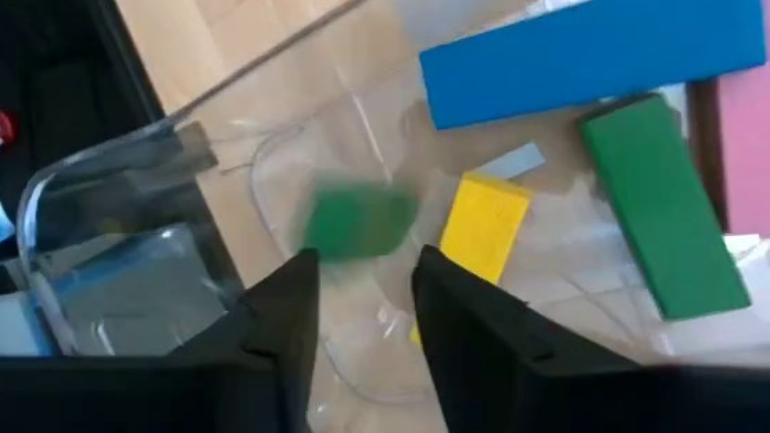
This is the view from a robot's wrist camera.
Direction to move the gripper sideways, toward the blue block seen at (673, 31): right.
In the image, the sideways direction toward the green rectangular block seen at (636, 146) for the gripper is right.
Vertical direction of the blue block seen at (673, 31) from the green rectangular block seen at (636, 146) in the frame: up
